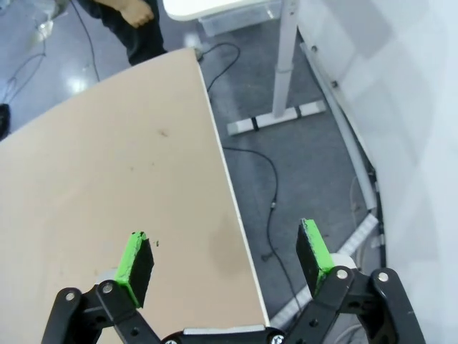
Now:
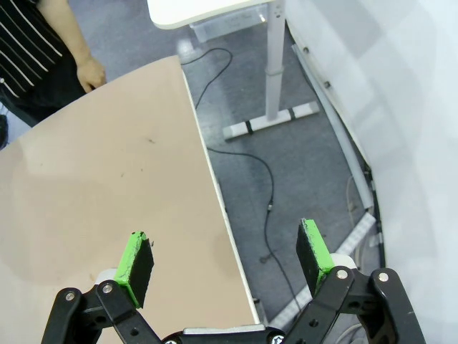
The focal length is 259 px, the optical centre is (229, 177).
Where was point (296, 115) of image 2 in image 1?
[302, 114]
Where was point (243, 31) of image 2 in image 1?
[251, 27]
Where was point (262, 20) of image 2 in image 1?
[271, 17]
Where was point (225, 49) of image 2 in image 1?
[232, 44]
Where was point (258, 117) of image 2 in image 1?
[265, 114]
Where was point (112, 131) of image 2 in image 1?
[122, 123]
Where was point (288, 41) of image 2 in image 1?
[298, 39]
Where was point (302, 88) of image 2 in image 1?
[309, 86]
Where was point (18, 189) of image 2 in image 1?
[22, 180]
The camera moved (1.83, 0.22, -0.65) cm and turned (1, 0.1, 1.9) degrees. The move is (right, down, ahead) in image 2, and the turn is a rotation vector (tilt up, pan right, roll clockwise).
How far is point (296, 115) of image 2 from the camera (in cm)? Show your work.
Same point in image 1: (302, 114)
Lens distortion: small
Corrected for the turn = (302, 114) rotated by (-1, -0.1, -1.9) degrees = (299, 116)
Shift in x = 299 − 296 = 3 px, too small to triangulate
Depth ≈ 135.3 cm
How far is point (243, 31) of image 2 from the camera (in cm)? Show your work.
Same point in image 1: (251, 27)
Lens distortion: too large to triangulate
Depth ≈ 155.8 cm
